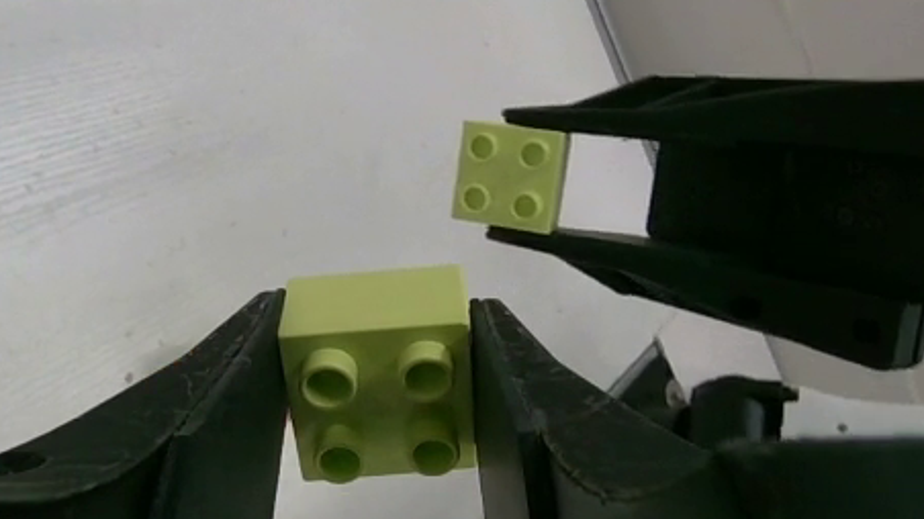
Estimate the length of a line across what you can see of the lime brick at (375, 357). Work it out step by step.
Actual size ~ 3.4 cm
Endpoints: (370, 273), (384, 473)
Size in pixels = sqrt((384 - 370)**2 + (473 - 273)**2) = 200 px
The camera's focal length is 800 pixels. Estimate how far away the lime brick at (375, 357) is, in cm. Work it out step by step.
Distance from the camera = focal length * actual size / size in pixels = 800 * 3.4 / 200 = 13.6 cm
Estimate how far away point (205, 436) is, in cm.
8.6
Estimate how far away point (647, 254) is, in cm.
24.5
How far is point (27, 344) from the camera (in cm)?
38.1
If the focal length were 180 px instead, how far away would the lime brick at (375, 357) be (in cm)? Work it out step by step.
Distance from the camera = focal length * actual size / size in pixels = 180 * 3.4 / 200 = 3.1 cm
